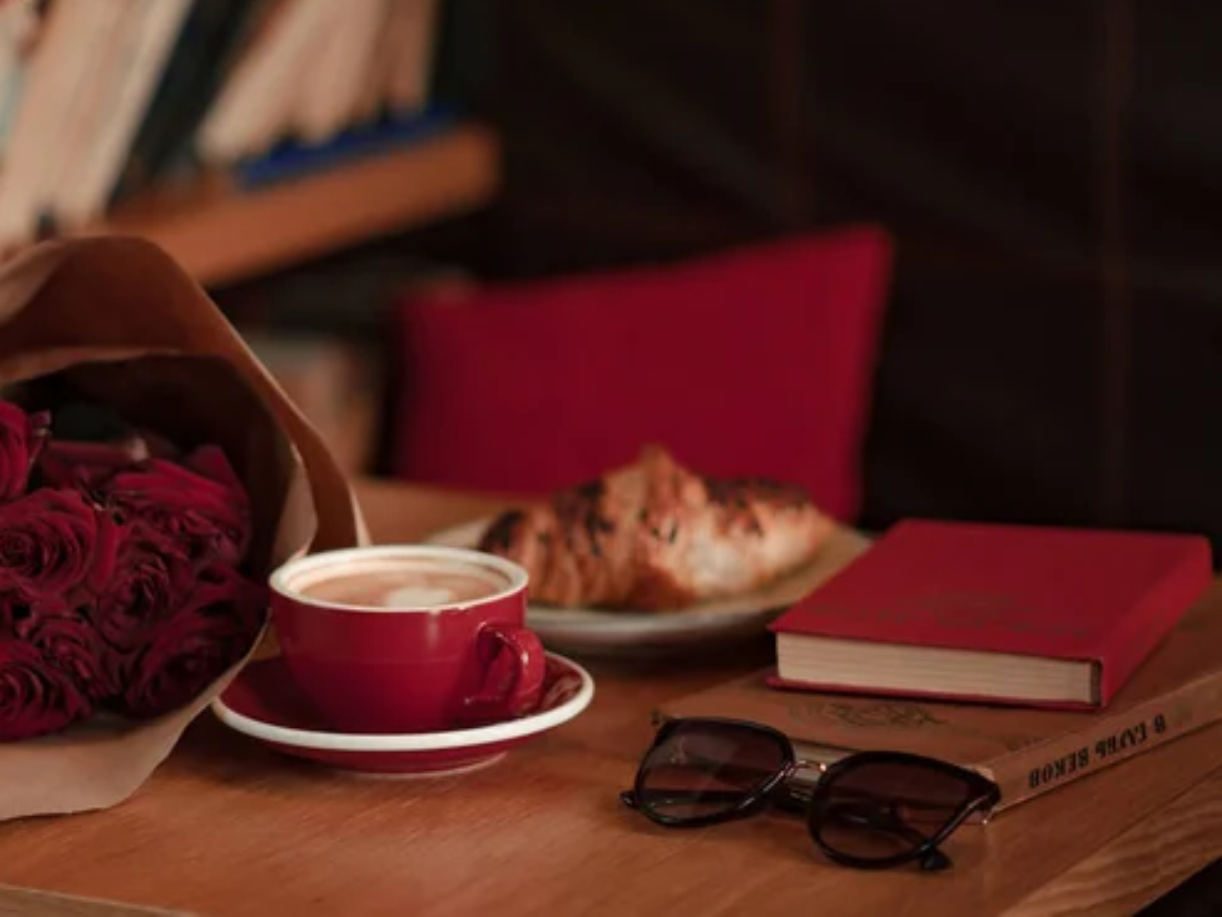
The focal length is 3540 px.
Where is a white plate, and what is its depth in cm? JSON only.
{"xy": [675, 623], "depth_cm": 169.8}
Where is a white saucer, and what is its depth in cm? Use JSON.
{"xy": [390, 754], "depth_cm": 154.0}
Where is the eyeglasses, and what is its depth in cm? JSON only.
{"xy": [834, 804], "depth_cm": 148.4}
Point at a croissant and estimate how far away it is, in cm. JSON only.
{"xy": [658, 539], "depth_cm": 173.0}
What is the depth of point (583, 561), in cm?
173.4
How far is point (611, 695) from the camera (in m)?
1.684
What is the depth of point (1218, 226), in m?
2.561
